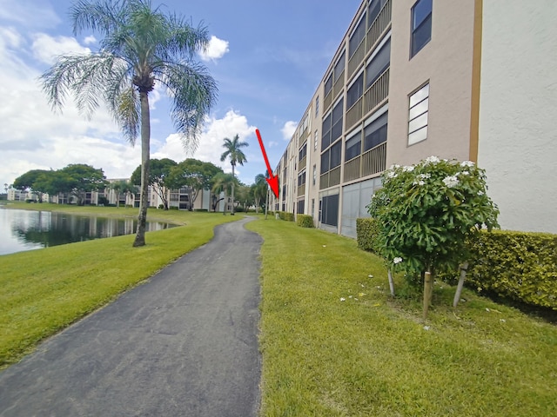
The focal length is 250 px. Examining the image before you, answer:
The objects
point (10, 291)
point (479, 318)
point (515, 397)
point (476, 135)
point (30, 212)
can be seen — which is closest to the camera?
point (515, 397)

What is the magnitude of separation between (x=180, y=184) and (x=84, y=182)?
40.8 m

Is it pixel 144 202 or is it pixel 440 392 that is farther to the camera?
pixel 144 202

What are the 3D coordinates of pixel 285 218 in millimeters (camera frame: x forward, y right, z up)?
(34594, 904, -1386)

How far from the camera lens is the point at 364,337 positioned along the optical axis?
328 cm

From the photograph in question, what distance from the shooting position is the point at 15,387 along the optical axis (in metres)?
2.49

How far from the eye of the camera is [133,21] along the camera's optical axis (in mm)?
9281

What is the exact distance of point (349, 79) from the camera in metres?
15.4

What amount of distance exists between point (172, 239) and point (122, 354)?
10264mm

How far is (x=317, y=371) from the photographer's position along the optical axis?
2.63 meters

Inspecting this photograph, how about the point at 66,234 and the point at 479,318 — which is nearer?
the point at 479,318

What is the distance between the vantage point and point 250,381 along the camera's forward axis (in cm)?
260

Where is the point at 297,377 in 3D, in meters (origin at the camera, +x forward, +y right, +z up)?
(2.54, 0.19, -1.72)

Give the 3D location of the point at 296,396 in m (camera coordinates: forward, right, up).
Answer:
(2.29, 0.16, -1.73)

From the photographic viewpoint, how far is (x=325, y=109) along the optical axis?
66.9ft

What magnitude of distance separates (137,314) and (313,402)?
11.0 feet

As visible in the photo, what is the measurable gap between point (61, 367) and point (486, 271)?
662 centimetres

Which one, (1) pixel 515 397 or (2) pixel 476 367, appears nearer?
(1) pixel 515 397

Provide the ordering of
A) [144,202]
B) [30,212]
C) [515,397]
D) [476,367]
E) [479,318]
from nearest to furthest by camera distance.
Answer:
[515,397]
[476,367]
[479,318]
[144,202]
[30,212]

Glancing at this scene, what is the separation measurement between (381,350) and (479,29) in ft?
26.1

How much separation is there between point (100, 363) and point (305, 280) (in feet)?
13.3

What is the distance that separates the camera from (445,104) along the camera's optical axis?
7.33 metres

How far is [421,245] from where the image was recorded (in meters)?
3.64
